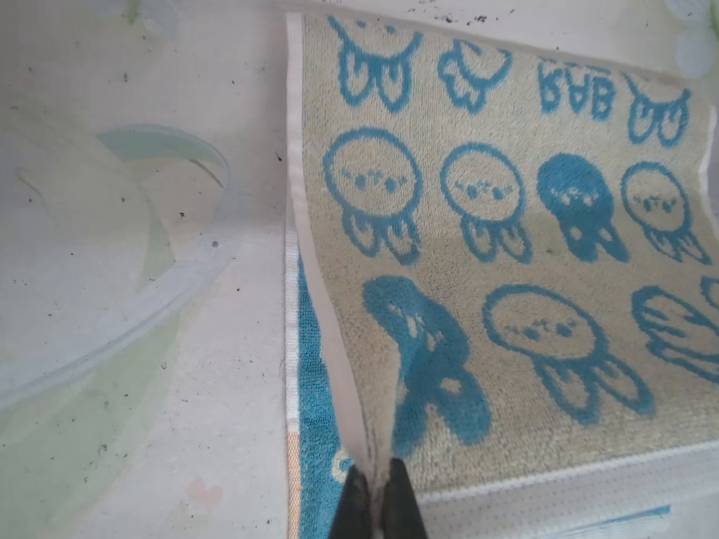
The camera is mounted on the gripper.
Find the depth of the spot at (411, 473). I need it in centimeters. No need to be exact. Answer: Roughly 10 cm.
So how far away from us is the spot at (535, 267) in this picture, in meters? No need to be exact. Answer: About 0.18 m.
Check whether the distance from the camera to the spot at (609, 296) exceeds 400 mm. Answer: No.
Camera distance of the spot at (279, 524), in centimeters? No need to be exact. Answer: Maybe 19 cm.
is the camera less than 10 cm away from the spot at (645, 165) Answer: No.
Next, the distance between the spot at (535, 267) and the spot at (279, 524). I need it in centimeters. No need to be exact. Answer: 18 cm
